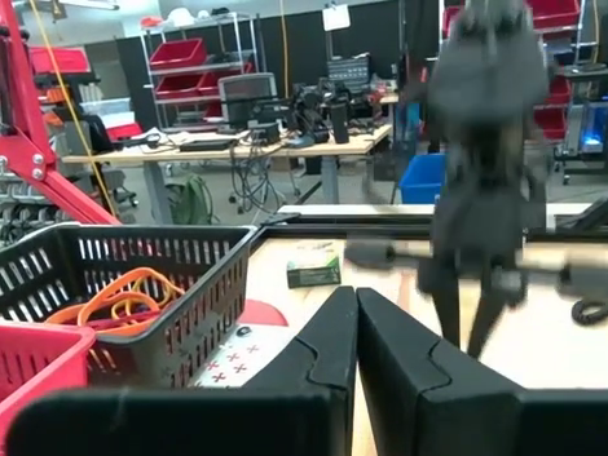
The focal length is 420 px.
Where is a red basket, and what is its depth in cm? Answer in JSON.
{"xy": [179, 53], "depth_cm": 428.9}
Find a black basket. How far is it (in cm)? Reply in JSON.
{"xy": [52, 270], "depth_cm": 27.4}
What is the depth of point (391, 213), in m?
0.758
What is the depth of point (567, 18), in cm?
340.6
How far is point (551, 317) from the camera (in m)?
0.454
